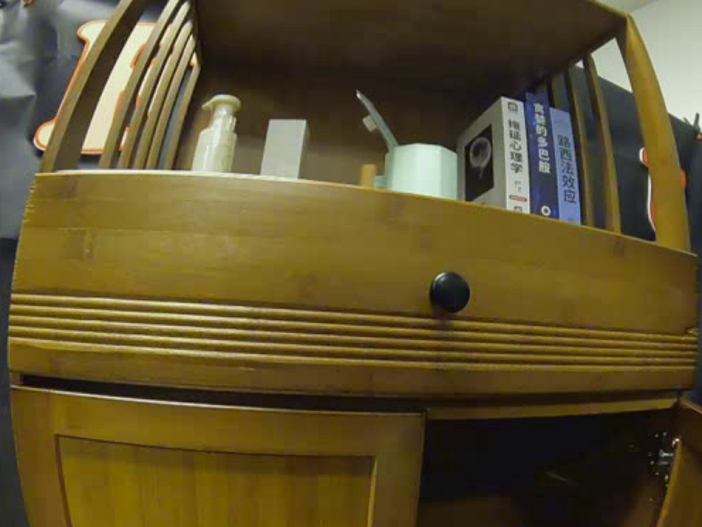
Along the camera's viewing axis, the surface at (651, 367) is 29.6 centimetres out.
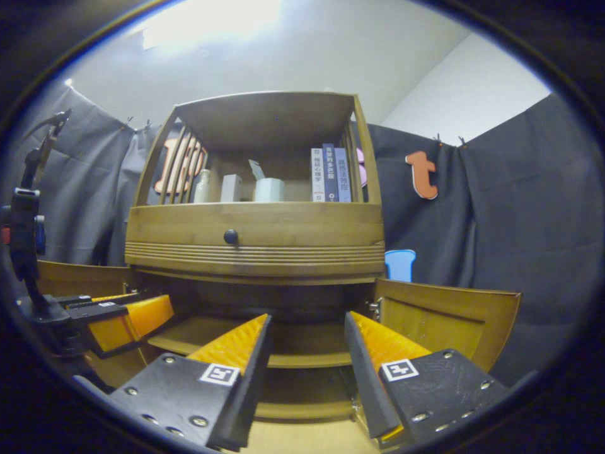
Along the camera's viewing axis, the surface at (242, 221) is 28.6 centimetres out.
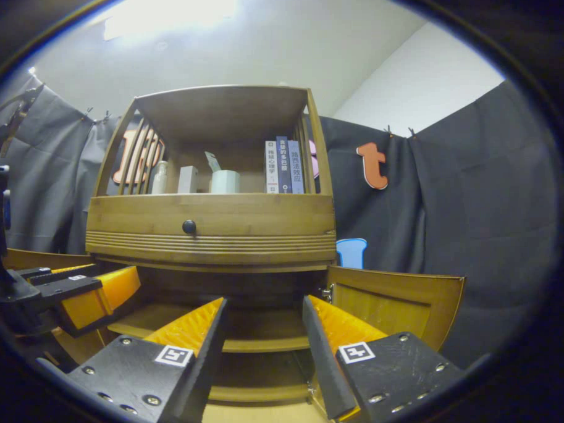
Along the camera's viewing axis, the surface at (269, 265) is 27.8 centimetres out.
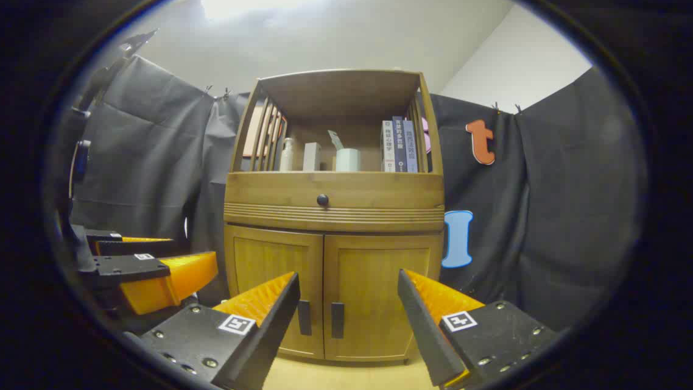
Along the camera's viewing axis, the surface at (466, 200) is 63.7 centimetres out.
